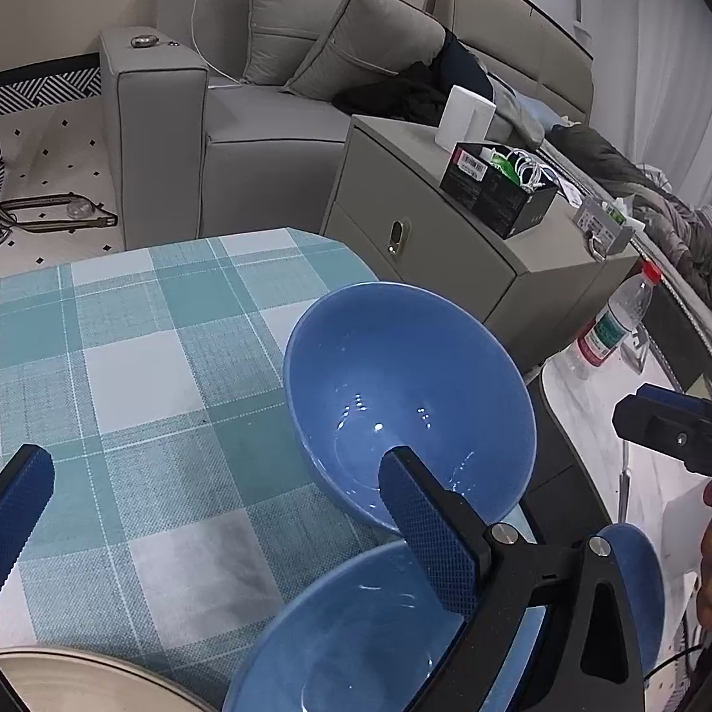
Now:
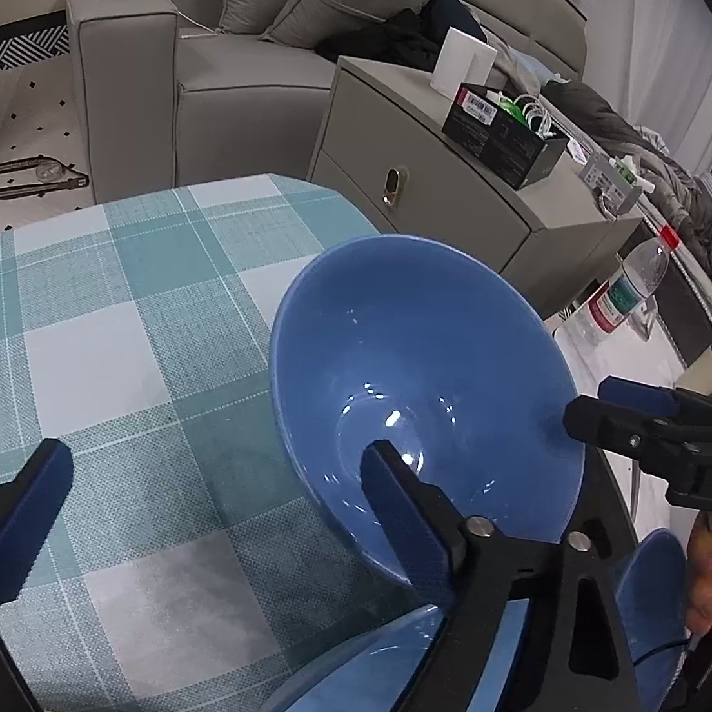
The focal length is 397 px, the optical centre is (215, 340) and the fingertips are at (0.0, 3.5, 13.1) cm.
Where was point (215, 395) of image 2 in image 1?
[240, 405]
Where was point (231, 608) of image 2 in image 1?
[248, 571]
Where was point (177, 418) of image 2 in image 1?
[210, 421]
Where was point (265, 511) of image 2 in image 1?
[277, 495]
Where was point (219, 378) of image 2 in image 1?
[244, 392]
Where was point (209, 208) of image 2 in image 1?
[236, 256]
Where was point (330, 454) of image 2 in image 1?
[329, 448]
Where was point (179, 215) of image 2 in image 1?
[212, 261]
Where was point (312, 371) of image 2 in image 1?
[315, 383]
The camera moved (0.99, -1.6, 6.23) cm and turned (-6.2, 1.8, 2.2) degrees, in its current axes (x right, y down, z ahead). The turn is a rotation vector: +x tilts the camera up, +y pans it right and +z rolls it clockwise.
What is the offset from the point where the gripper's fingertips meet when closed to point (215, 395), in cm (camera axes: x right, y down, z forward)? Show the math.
In image 1: (240, 405)
Lens distortion: small
Without the rotation = (240, 405) rotated by (6.2, -1.8, -2.2) degrees = (229, 361)
Disparity in y = 361 - 395 = -34 px
Pixels from centre = 361 - 340 = 21 px
Depth = (focal length * move down - pixels from centre * move ahead) / disparity = (397 * (-1.6) - 21 * 6.23) / (-34) = (-635.2 - 130.83) / (-34) = -766.03 / (-34) = 22.5 cm
Right of the camera = (x - centre x) * depth / focal length = (215 - 215) * 22.5 / 397 = 0.0 cm
Down from the camera = (y - centre y) * depth / focal length = (395 - 340) * 22.5 / 397 = 3.1 cm
Offset = (right, down, depth) - fingertips = (0.0, 3.1, 22.5) - (0.0, 3.5, 13.1) = (0.0, -0.4, 9.4) cm
Would the fingertips close on that exact spot? no
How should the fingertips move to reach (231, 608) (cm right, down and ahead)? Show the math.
In image 1: (248, 571)
Lens distortion: too large to triangulate
Estimated depth ≈ 16.3 cm
Right of the camera ≈ 0.8 cm
Down from the camera ≈ 13.2 cm
Offset = (right, down, depth) - fingertips = (0.8, 13.2, 16.3) - (0.0, 3.5, 13.1) = (0.8, 9.7, 3.2) cm
Would the fingertips close on that exact spot? no
